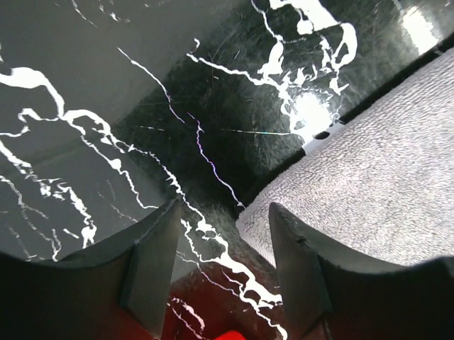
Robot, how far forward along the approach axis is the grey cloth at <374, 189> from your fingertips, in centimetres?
1.6 centimetres.

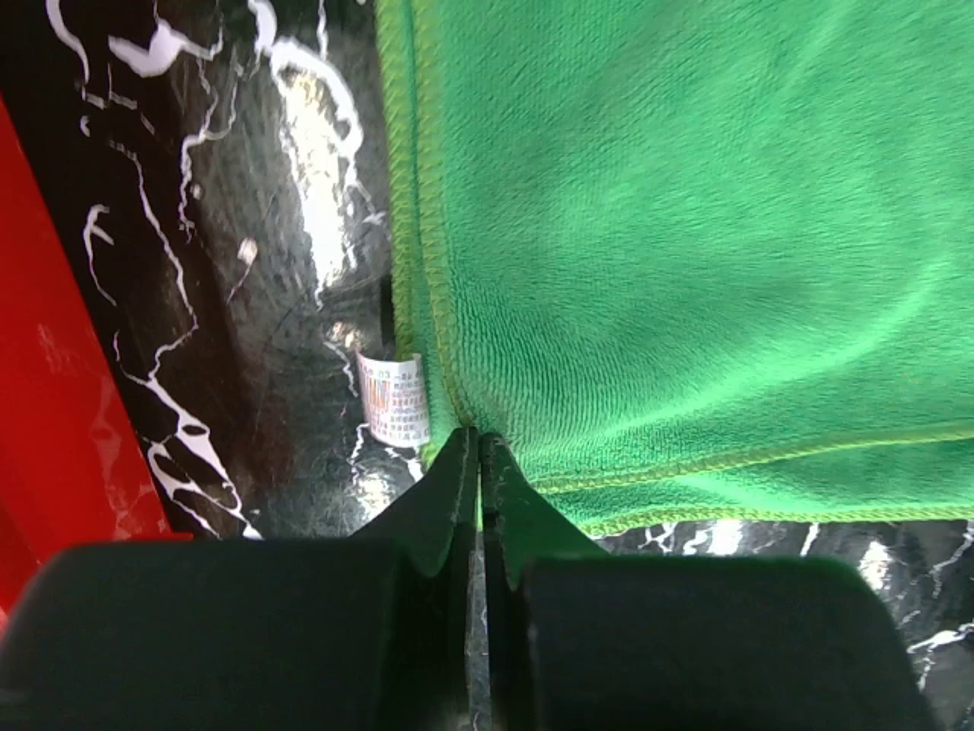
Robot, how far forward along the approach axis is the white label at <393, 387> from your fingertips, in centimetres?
2.1 centimetres.

